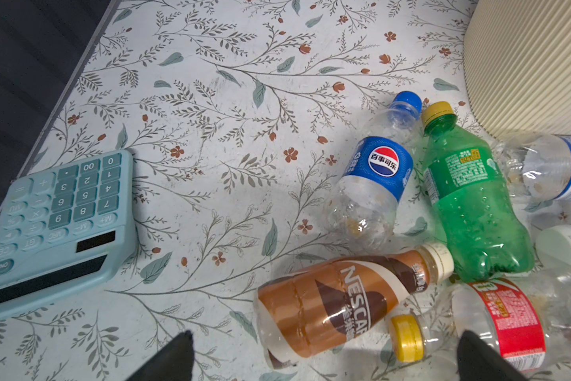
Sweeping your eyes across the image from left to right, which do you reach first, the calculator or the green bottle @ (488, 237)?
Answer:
The calculator.
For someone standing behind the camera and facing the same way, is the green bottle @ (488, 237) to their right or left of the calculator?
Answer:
Right.
